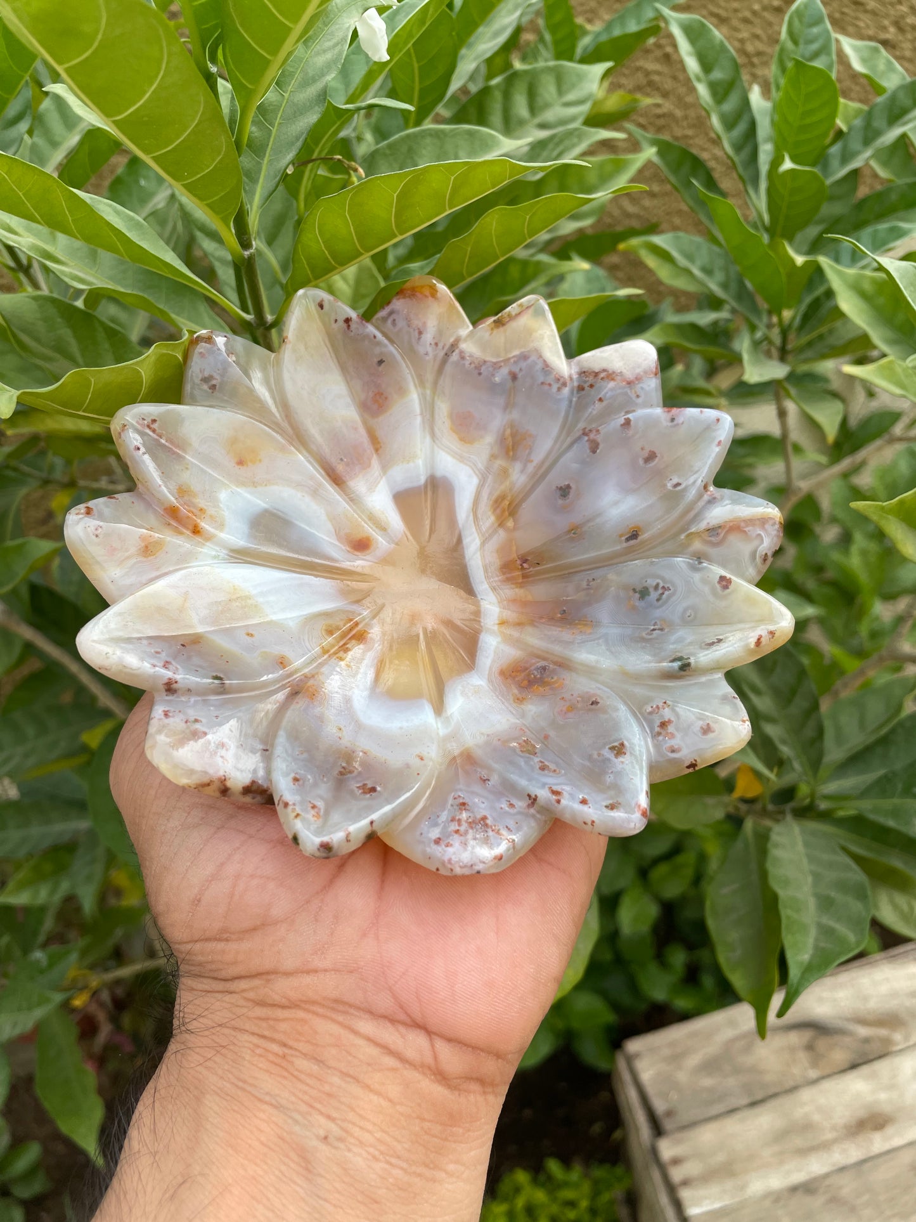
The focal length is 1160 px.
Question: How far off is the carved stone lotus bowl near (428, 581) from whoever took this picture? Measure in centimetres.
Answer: About 30.2 centimetres.

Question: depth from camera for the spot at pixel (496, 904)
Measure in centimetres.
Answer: I'd estimate 29.0 centimetres.

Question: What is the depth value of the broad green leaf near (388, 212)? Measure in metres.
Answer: The camera is 0.264 metres from the broad green leaf near (388, 212).

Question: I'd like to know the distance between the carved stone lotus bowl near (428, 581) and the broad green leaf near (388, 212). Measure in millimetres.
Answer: Just about 91 millimetres.

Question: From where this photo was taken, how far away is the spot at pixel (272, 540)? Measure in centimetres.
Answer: The depth is 29.0 centimetres.

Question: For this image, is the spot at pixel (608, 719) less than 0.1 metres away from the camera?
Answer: No

